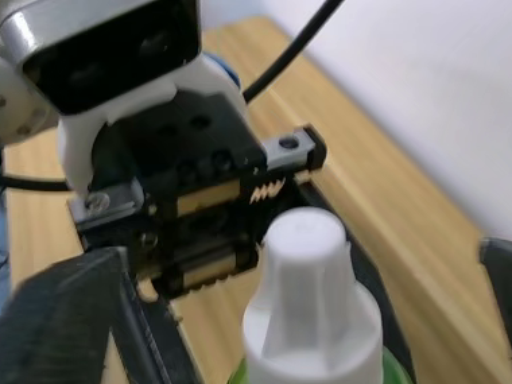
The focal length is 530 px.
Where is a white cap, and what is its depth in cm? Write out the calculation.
Pixel: (311, 329)
Edge pixels: (242, 327), (378, 318)
Size in pixels = sqrt((378 - 242)^2 + (327 - 318)^2) = 136 px
Actual size ≈ 2.6 cm
Distance from the camera = focal length * actual size / size in pixels = 530 * 2.6 / 136 = 10.1 cm
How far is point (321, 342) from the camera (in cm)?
9.4
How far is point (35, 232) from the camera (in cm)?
40.0
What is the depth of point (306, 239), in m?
0.086
